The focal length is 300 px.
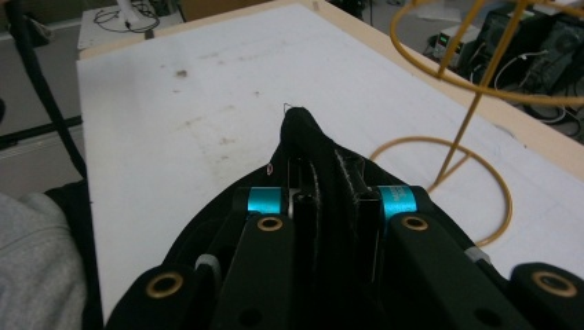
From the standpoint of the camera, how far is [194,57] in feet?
1.885

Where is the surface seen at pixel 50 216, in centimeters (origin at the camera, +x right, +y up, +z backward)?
(-32.0, -6.9, -39.4)

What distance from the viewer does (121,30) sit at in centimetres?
195.1

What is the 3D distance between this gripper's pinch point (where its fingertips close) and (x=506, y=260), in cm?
26.2

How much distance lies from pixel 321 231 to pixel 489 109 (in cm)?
44.6

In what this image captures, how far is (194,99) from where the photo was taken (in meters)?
0.477

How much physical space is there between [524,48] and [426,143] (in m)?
1.401

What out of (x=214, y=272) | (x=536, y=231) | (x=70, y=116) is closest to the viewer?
(x=214, y=272)

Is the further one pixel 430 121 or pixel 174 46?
pixel 174 46

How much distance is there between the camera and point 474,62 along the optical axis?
1.488m

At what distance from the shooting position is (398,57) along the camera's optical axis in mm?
540

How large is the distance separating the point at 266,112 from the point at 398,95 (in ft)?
0.667

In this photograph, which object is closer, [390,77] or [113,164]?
[113,164]

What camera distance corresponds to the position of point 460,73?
1538mm

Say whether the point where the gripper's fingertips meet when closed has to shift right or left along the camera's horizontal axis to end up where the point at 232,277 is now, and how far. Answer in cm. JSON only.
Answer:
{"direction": "left", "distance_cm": 2.0}

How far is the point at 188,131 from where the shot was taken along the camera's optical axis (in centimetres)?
42.3

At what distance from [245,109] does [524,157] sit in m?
0.369

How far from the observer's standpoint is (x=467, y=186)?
1.093ft

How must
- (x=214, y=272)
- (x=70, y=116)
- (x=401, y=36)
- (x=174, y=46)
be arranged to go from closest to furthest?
(x=214, y=272) → (x=174, y=46) → (x=70, y=116) → (x=401, y=36)

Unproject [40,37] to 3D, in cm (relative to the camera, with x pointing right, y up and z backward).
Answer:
(-177.9, 89.9, -210.7)

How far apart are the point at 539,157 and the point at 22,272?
23.95 inches

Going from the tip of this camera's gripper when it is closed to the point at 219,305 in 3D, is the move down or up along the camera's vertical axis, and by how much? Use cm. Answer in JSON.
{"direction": "down", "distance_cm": 1.7}

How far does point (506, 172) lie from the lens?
344 mm

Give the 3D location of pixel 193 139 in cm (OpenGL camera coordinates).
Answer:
(-13.5, 3.4, -41.0)

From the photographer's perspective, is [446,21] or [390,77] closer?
[390,77]

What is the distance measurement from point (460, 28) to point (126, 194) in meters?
0.362

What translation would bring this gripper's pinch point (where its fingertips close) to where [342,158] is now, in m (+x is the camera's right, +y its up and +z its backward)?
(0.008, 0.008, 0.013)
